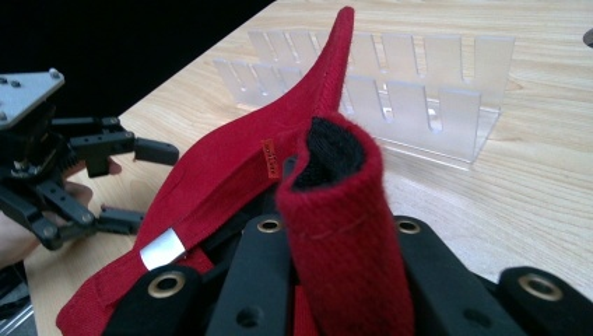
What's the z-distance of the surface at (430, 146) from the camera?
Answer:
24.6 centimetres
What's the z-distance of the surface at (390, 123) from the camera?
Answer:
25.4 centimetres
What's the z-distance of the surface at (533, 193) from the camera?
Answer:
20.0 centimetres
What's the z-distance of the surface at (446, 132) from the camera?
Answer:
22.4 centimetres
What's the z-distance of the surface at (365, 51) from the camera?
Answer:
30.6 centimetres
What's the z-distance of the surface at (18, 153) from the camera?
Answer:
21.7 centimetres
